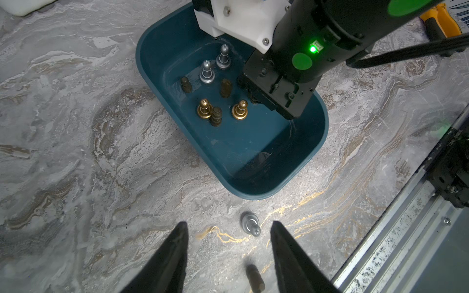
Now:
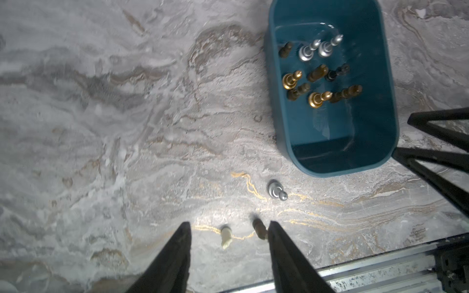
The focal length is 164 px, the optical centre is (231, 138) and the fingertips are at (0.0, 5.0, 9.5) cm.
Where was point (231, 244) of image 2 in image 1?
out of view
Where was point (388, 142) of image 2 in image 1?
[319, 113]
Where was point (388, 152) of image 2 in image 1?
[324, 121]
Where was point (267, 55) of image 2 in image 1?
[162, 104]
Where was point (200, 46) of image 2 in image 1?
[99, 130]
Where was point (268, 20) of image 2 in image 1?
[141, 74]
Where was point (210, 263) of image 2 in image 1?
out of view
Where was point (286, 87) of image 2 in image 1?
[206, 117]
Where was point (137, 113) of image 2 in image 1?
[59, 243]
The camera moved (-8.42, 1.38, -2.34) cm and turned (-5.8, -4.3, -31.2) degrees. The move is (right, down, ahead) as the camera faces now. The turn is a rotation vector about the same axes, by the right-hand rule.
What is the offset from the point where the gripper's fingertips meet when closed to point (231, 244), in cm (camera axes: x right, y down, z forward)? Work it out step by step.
Same point in image 1: out of view, so can't triangulate
Estimated depth ~ 26.1 cm
Right of the camera ~ 0.1 cm
Down from the camera ~ 15.9 cm
Offset = (right, down, depth) - fingertips = (0.1, 15.9, 26.1) - (0.0, 5.0, 9.5) = (0.1, 10.9, 16.6) cm
Between the fingers? no
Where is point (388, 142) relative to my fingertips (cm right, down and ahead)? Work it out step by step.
Same point in image 1: (319, 113)
Lens distortion: small
Corrected for the turn = (319, 113) rotated by (5.8, 4.3, 31.2) degrees = (340, 151)
Shift in x = 340 - 388 = -48 px
Pixels from centre = 340 - 231 = 109 px
Depth = (focal length * move right - pixels from centre * move ahead) / shift = (164 * (-8.42) - 109 * (-2.34)) / (-48) = (-1380.88 - (-255.06)) / (-48) = -1125.82 / (-48) = 23.5 cm
Right of the camera = (x - centre x) * depth / focal length = (388 - 231) * 23.5 / 164 = 22.5 cm
Down from the camera = (y - centre y) * depth / focal length = (142 - 138) * 23.5 / 164 = 0.6 cm
Offset = (right, down, depth) - fingertips = (22.5, 0.6, 23.5) - (0.0, 5.0, 9.5) = (22.5, -4.4, 14.0) cm
Between the fingers? no
